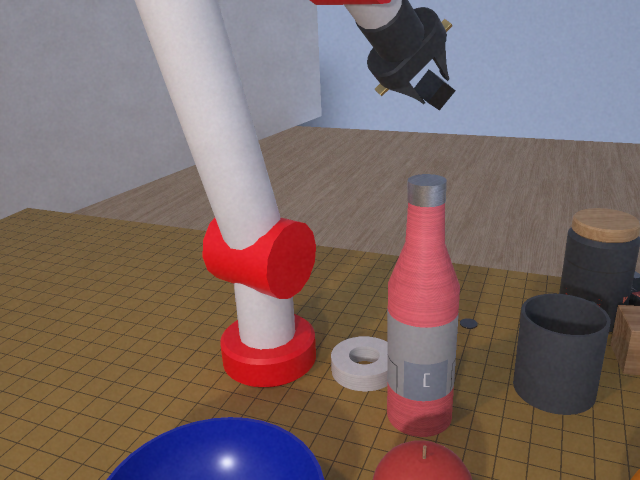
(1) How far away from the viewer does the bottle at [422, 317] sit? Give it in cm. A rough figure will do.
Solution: 47 cm
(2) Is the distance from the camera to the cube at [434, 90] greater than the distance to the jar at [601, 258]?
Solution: yes
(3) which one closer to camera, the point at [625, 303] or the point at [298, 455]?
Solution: the point at [298, 455]
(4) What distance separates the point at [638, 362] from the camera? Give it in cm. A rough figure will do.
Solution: 58 cm
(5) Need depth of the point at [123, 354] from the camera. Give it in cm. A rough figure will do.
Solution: 66 cm
